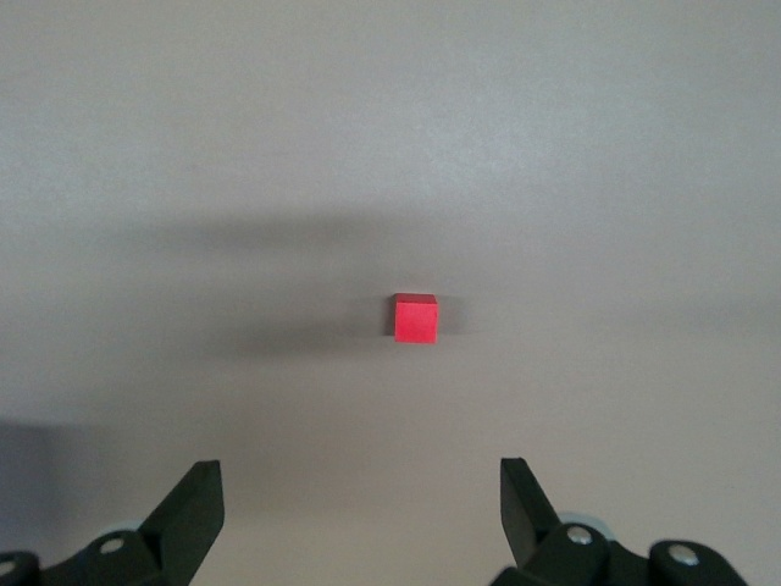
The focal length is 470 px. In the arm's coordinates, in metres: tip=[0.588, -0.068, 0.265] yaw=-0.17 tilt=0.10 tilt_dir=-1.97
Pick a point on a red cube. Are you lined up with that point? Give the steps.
Red cube: pixel (416, 310)
Going straight down, the gripper lands at: (385, 296)
Gap right in the picture ~ 0.027 m
Gap up in the picture ~ -0.004 m
Picture right, in the arm's axes = (cos(yaw), sin(yaw)) = (cos(-0.17), sin(-0.17)) = (0.986, -0.169)
Picture up, in the arm's axes = (-sin(yaw), cos(yaw)) = (0.169, 0.986)
Move = gap right * picture right + gap up * picture up = 0.027 * (0.986, -0.169) + (-0.004) * (0.169, 0.986) = (0.026, -0.009) m
Goal = tip + move = (0.588, -0.068) + (0.026, -0.009) = (0.614, -0.077) m
Distance to move = sqrt(0.026**2 + (-0.009)**2) = 0.028 m
Lined up (within 0.02 m)? 0.028 >= 0.02, so no
